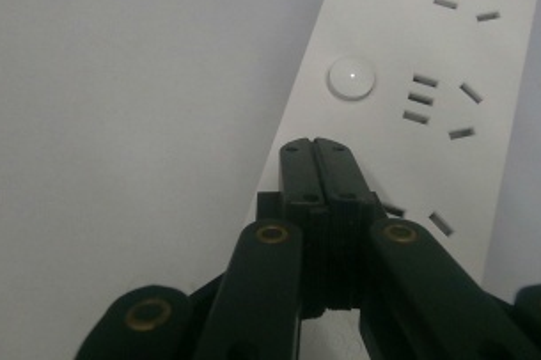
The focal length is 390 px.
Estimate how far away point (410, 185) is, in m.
0.11
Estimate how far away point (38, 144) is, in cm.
14.9
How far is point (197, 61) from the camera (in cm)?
15.8
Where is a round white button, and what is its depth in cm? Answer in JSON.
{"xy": [352, 77], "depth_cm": 11.9}
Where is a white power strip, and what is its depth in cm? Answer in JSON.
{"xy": [407, 87], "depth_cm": 11.9}
